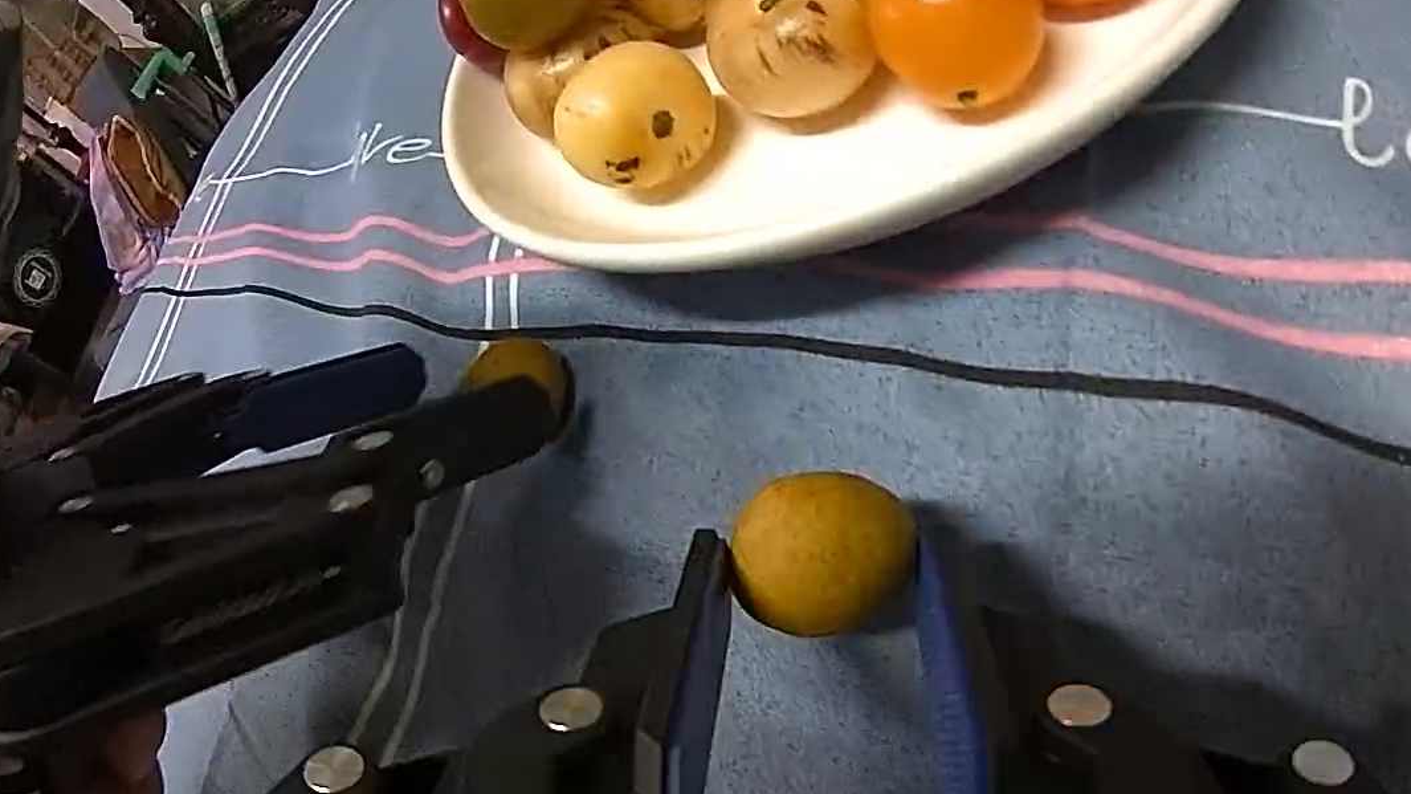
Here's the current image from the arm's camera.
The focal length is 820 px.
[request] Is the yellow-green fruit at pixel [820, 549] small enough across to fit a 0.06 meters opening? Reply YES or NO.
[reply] YES.
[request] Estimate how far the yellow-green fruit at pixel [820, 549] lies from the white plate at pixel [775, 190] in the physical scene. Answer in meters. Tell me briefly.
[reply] The distance is about 0.101 meters.
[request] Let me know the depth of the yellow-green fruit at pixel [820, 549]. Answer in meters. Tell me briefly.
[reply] The depth is 0.110 meters.
